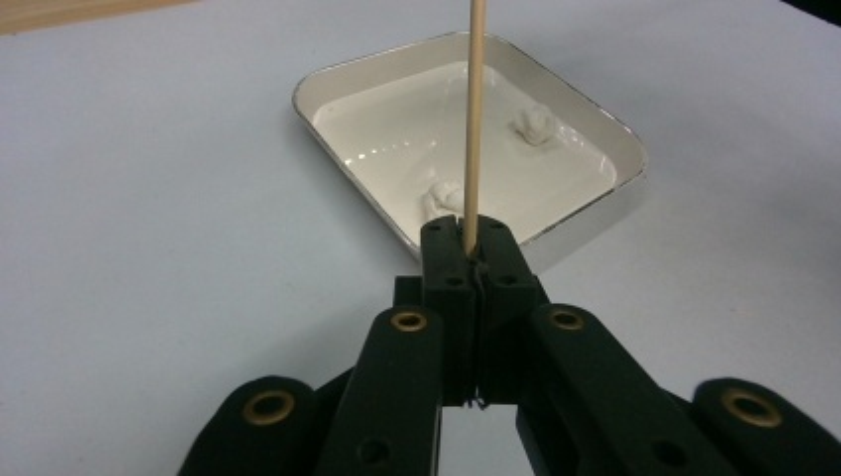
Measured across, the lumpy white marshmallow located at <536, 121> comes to 0.021 m.
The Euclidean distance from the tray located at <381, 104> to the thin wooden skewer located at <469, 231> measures 0.179 m.
